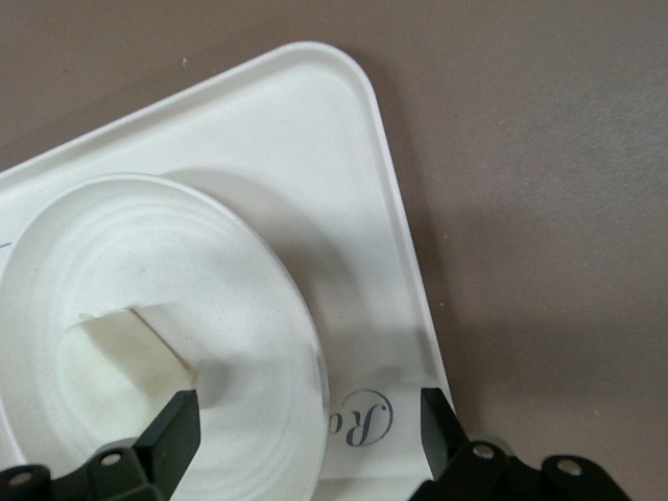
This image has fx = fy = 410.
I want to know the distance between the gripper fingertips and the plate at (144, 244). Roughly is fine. 13 cm
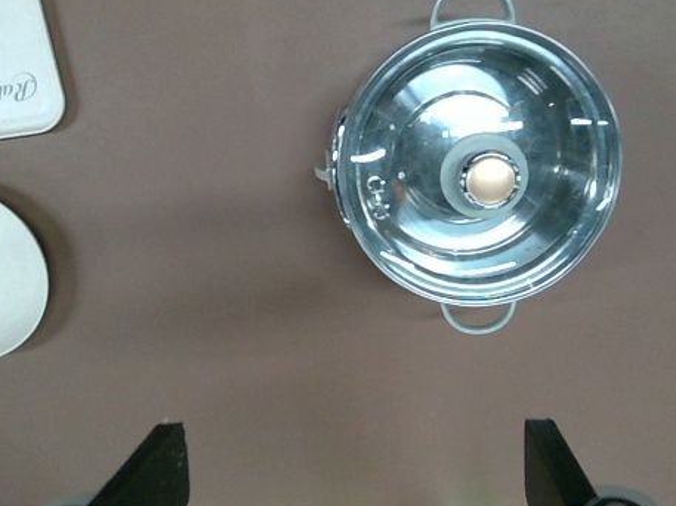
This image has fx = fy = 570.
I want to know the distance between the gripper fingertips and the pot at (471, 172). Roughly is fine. 30 cm
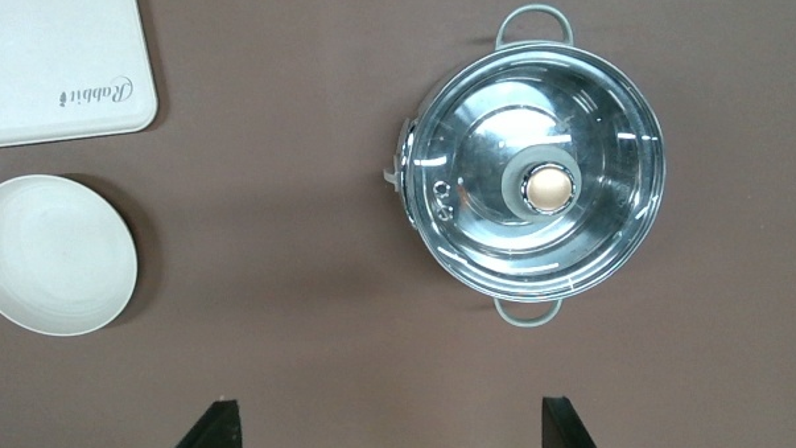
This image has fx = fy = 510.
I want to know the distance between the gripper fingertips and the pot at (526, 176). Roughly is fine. 30 cm
